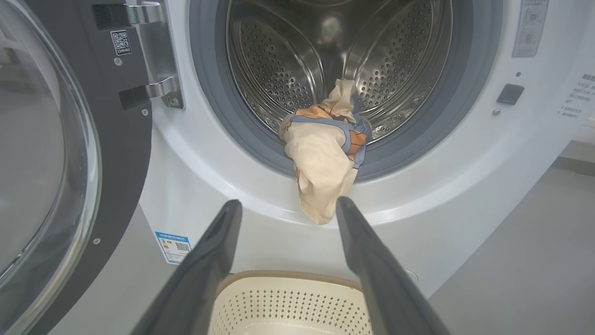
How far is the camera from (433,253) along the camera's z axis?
0.411 metres

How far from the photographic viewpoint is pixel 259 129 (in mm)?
341

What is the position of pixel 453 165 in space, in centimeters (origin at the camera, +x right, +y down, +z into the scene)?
(20.9, -0.2, 31.8)

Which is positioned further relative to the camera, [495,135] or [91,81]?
[495,135]

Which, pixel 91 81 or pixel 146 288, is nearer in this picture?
pixel 91 81

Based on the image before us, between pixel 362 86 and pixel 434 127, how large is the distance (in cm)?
31.1

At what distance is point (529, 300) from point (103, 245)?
821 mm

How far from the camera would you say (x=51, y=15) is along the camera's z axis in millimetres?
142

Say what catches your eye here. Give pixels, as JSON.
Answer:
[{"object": "washing machine door", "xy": [37, 162]}]

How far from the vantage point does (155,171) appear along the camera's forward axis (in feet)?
1.132

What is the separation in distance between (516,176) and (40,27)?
0.488 metres

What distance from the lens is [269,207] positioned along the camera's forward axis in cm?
38.6

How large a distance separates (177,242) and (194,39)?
14.76 inches

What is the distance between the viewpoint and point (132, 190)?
0.264 metres

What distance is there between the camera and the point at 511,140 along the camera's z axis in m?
0.278

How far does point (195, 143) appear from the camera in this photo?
1.071 feet

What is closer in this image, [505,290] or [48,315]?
[48,315]

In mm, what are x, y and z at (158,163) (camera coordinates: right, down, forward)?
(-198, -6, 334)
